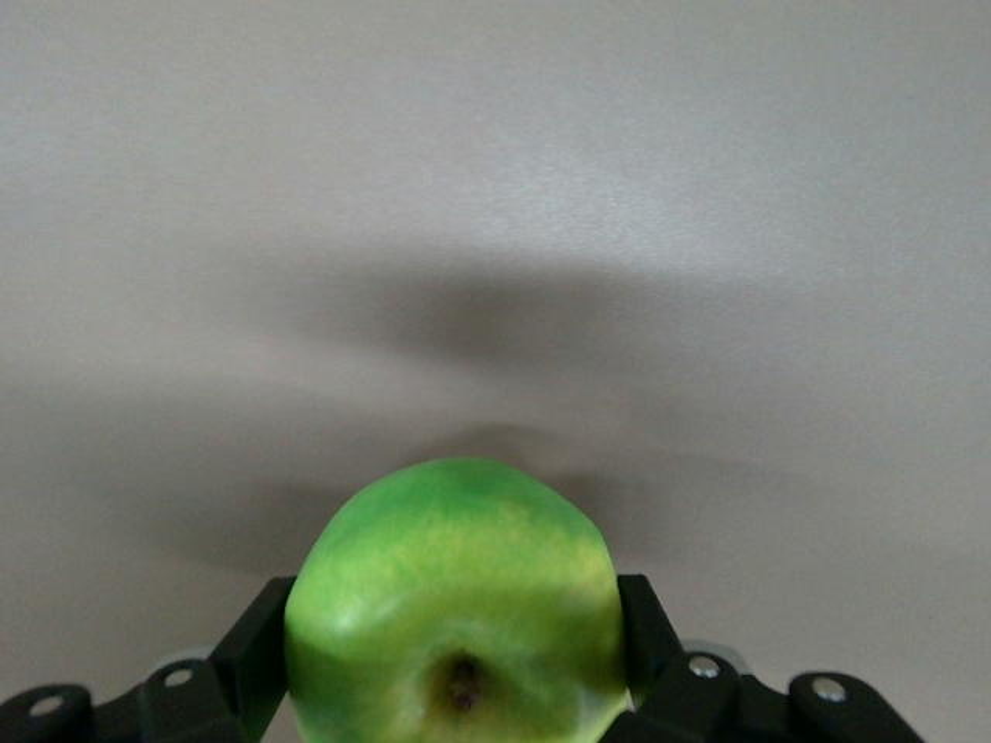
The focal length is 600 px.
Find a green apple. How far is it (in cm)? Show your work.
Location: (456, 615)
Edge pixels: (288, 600), (618, 600)
Span in the image = 618 - 288 = 330 px
True span: about 7.2 cm
Distance = focal length * true span / span in the image = 600 * 7.2 / 330 = 13.1 cm
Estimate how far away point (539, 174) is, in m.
0.205
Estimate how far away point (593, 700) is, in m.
0.125
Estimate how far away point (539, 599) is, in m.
0.121
